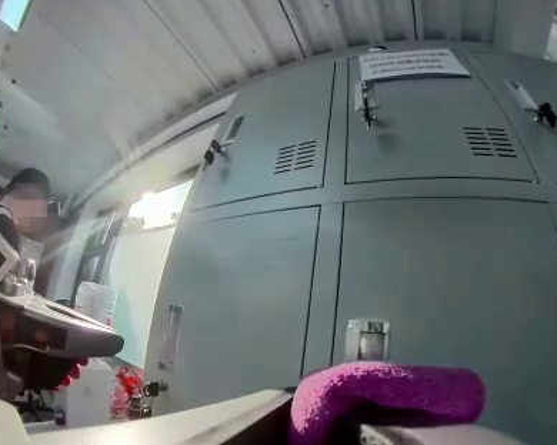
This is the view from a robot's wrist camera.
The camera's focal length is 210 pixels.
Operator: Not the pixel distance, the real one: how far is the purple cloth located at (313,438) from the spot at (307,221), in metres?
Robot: 0.24
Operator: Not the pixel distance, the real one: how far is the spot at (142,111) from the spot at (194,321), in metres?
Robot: 2.34
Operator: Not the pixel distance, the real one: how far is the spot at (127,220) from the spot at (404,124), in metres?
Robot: 3.09
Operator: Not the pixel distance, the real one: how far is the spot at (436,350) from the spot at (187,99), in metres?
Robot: 2.24
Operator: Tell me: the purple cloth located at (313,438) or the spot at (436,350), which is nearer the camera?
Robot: purple cloth located at (313,438)
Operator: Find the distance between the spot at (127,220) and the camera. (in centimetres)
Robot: 257
